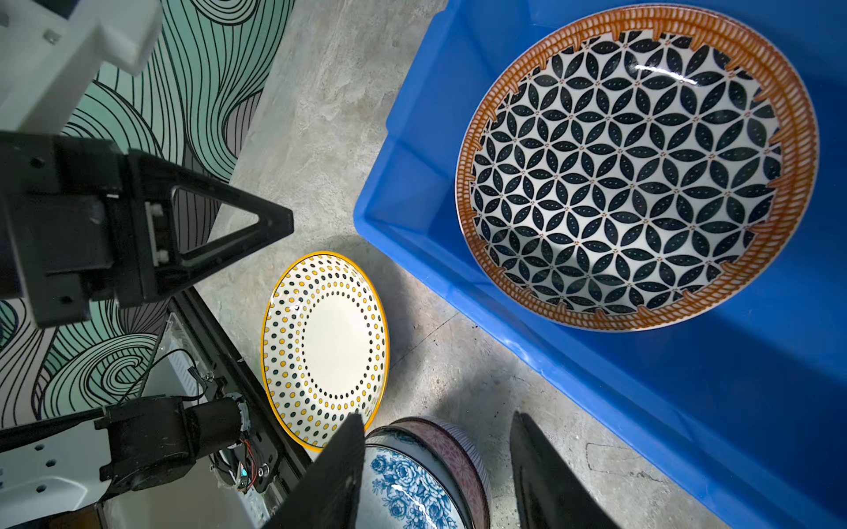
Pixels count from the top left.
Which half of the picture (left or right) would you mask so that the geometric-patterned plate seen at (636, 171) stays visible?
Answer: Left.
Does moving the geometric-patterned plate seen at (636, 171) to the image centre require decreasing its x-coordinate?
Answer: Yes.
